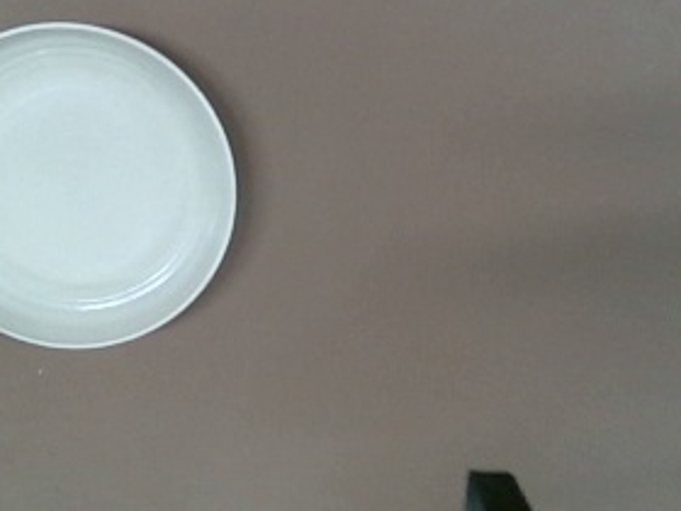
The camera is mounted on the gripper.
Prompt: For this image, determine the depth of the beige plate at (69, 186). Give it in inches. A rough figure will do. Spell it out.
Response: twenty-two inches

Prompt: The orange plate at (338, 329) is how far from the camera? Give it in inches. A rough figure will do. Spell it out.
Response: no orange plate visible

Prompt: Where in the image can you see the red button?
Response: red button not found

